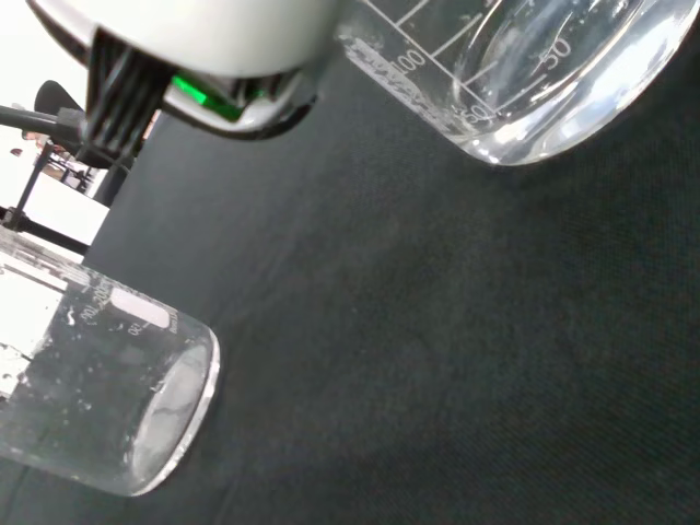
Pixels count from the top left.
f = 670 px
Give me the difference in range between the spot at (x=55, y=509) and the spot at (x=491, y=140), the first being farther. 15.7 cm
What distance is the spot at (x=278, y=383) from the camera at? 18.7 cm
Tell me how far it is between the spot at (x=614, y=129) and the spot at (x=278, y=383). 10.9 cm
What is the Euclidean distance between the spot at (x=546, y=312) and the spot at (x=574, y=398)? 1.9 cm
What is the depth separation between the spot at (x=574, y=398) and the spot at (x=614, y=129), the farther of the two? 2.4 cm
